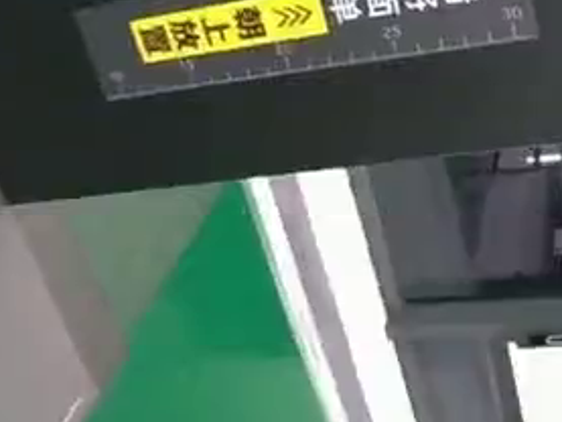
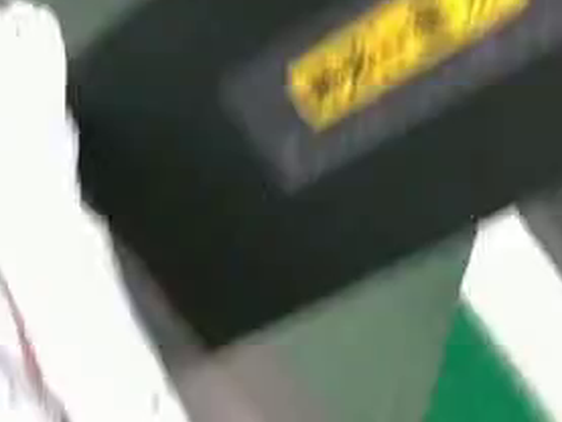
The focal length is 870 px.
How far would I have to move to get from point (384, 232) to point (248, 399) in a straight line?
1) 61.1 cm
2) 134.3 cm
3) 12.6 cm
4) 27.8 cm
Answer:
3) 12.6 cm
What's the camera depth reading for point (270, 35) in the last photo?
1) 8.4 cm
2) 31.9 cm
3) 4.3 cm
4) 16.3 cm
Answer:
2) 31.9 cm
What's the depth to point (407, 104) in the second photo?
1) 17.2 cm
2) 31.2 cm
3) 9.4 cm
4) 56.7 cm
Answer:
2) 31.2 cm
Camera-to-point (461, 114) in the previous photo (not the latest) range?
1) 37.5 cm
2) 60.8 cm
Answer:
1) 37.5 cm
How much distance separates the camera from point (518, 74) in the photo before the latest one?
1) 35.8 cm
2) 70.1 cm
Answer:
1) 35.8 cm
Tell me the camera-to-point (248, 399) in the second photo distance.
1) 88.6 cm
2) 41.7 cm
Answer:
2) 41.7 cm
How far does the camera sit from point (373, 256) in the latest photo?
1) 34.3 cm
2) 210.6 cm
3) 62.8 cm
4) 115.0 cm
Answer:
1) 34.3 cm
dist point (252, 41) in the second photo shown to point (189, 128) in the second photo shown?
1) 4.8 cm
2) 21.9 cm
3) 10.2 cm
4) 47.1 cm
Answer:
1) 4.8 cm
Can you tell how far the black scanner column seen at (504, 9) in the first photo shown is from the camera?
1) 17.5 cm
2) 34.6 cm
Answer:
2) 34.6 cm
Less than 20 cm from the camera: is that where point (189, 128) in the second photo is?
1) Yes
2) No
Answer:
2) No
